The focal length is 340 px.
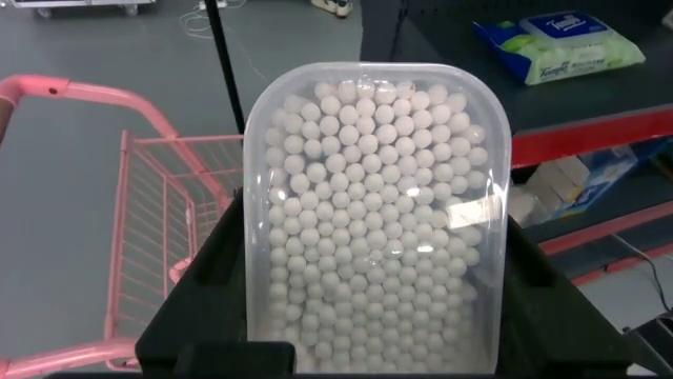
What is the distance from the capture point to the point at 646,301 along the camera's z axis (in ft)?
4.01

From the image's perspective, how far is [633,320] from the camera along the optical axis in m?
1.18

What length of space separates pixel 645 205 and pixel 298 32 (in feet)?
6.07

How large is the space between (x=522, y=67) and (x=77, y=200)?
1570mm

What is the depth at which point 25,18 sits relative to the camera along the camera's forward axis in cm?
197.4

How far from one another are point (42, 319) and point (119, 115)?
0.92 meters

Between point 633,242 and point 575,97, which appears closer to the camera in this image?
point 575,97

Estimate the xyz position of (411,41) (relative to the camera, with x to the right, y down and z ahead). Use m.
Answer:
(0.118, -0.243, 0.547)

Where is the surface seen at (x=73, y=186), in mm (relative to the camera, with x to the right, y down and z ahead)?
(-1068, -35, 1391)

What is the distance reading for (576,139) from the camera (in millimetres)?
434

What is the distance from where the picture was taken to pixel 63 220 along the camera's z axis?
4.301 feet

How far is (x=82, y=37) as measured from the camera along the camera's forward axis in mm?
1937

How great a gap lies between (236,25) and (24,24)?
45.87 inches

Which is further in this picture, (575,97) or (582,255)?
(582,255)

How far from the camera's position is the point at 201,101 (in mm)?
1747

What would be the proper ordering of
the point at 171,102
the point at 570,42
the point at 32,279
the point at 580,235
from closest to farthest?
the point at 570,42, the point at 580,235, the point at 32,279, the point at 171,102

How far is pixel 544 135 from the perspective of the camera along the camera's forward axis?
414mm

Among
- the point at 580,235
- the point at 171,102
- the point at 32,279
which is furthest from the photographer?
the point at 171,102

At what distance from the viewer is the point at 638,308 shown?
3.952 ft

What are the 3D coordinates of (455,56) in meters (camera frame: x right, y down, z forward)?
(0.169, -0.198, 0.492)

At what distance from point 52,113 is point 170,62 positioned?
2.017 ft

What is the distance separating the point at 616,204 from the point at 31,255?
1.87m

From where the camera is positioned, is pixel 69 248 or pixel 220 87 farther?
pixel 220 87
